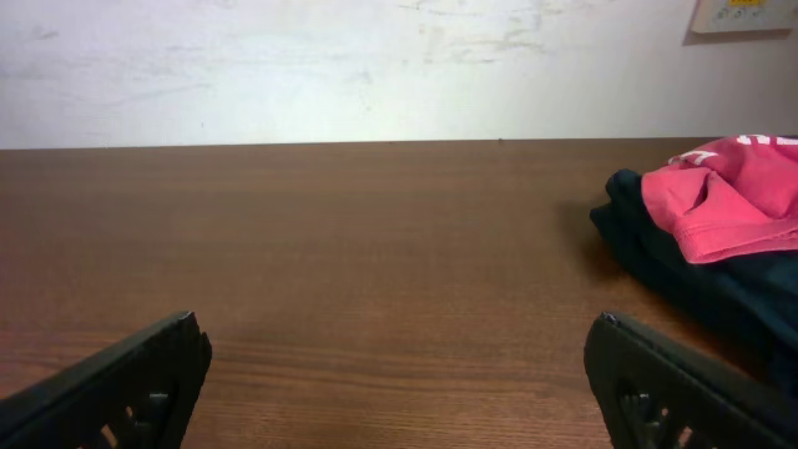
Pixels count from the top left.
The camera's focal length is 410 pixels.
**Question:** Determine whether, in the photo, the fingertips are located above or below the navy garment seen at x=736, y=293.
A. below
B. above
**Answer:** A

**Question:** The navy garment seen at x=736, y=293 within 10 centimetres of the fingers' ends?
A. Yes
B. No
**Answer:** B

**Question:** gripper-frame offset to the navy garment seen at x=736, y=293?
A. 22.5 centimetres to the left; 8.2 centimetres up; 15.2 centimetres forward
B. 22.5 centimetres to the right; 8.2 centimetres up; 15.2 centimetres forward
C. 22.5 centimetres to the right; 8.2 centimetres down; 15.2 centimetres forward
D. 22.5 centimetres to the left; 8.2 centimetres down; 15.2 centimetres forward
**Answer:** C

